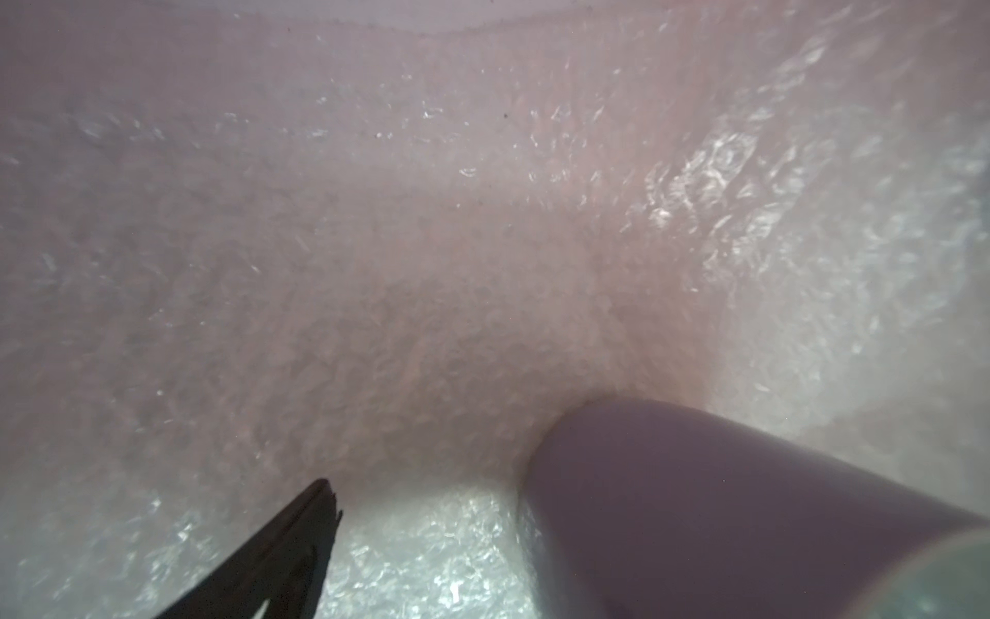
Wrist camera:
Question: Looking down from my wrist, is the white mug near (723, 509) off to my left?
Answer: No

